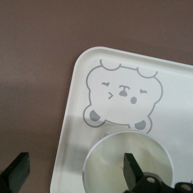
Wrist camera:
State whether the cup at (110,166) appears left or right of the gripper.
Right!
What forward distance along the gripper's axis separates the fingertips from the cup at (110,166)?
4.2 cm from the fingertips.
